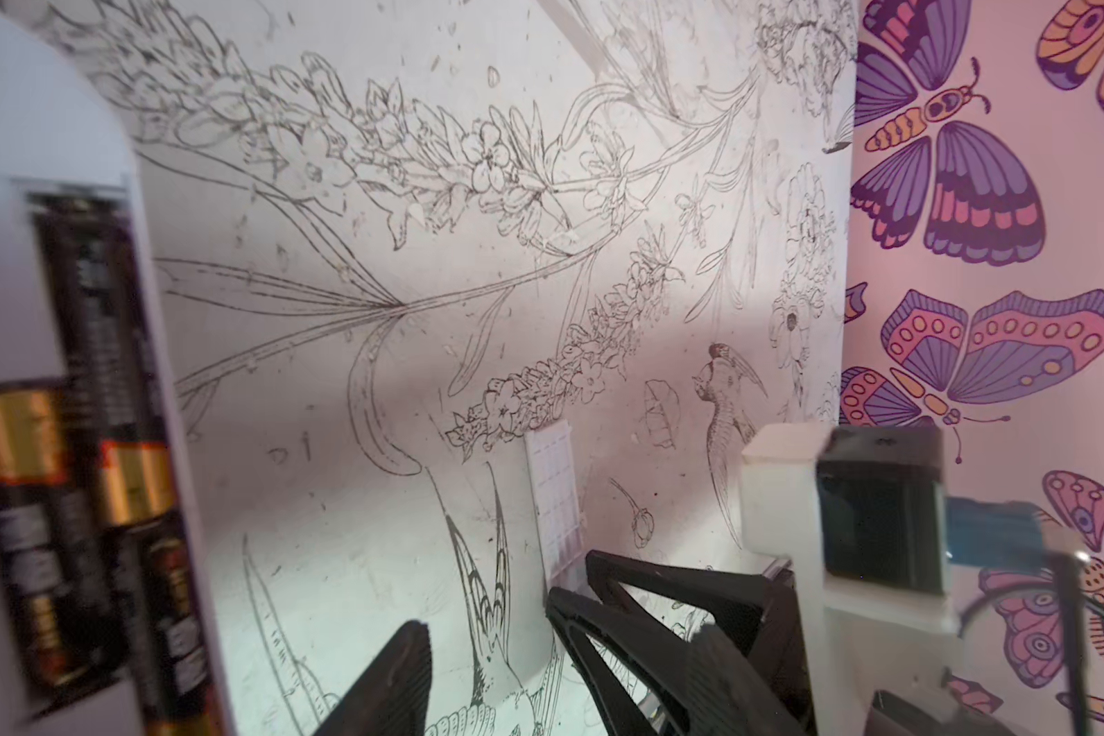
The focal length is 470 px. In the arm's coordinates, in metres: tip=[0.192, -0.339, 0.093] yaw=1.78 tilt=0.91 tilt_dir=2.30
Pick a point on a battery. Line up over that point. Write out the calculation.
Battery: pixel (149, 551)
Going straight down, the gripper lands at: (379, 545)
Offset right in the picture ≈ -0.059 m
Offset up in the picture ≈ 0.027 m
Picture right, in the arm's axes = (cos(yaw), sin(yaw)) = (cos(1.78), sin(1.78)) = (-0.208, 0.978)
Picture up, in the arm's axes = (-sin(yaw), cos(yaw)) = (-0.978, -0.208)
Move = offset right × picture right + offset up × picture up = -0.059 × (-0.208, 0.978) + 0.027 × (-0.978, -0.208) = (-0.014, -0.063) m
Goal = tip + move = (0.192, -0.339) + (-0.014, -0.063) = (0.178, -0.402) m
Distance to move = √((-0.014)² + (-0.063)²) = 0.065 m
Lined up before moving (within 0.02 m)? 0.065 ≥ 0.02, so no
